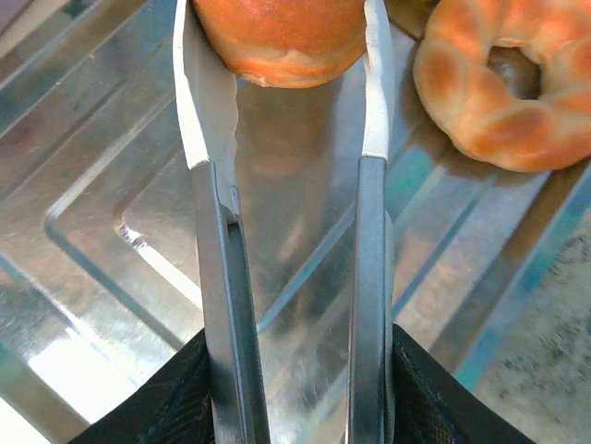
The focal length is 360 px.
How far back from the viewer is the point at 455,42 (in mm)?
170

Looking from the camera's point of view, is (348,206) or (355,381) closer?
(355,381)

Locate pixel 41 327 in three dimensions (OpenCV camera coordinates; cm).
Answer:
(-11.1, 4.7, 15.6)

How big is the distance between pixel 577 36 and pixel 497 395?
175mm

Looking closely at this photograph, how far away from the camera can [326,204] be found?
176mm

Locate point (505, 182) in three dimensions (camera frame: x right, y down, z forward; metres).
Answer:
(0.107, -0.019, 0.184)

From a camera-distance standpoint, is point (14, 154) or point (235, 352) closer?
point (235, 352)

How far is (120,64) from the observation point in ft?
0.594

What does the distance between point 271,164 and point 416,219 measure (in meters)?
0.076

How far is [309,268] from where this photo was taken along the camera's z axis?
170mm

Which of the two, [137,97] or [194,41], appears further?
[137,97]

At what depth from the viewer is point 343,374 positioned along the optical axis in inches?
6.38

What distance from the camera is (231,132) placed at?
4.59 inches

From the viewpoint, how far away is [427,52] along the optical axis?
0.574 ft

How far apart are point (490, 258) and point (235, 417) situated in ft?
0.487

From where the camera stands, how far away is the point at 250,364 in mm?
84

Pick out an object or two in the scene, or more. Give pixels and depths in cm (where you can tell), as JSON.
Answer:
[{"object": "ring doughnut", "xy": [503, 88]}, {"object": "round golden bun", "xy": [278, 37], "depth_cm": 10.7}, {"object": "bare metal tray floor", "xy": [110, 186], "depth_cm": 17.0}]

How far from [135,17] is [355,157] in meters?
0.135
